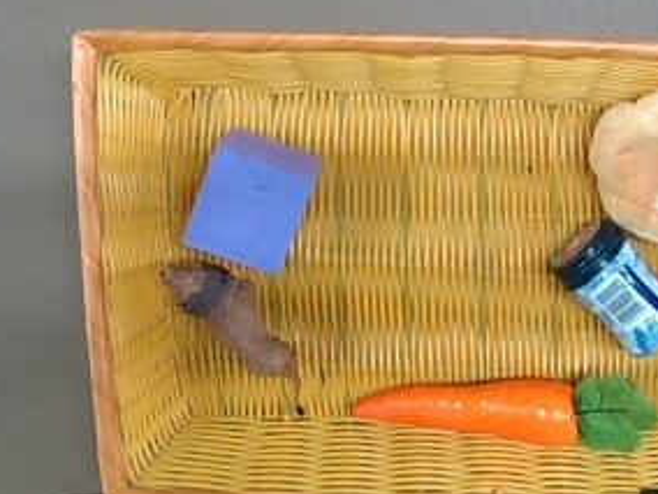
pixel (246, 469) depth from viewpoint: 58 cm.
estimated depth of the yellow tray at (89, 291): 54 cm.
pixel (239, 407) distance from viewpoint: 61 cm.
spatial distance the yellow tray at (89, 291) to pixel (645, 376): 35 cm.
distance camera to pixel (448, 219): 57 cm.
pixel (126, 434) range from camera: 57 cm.
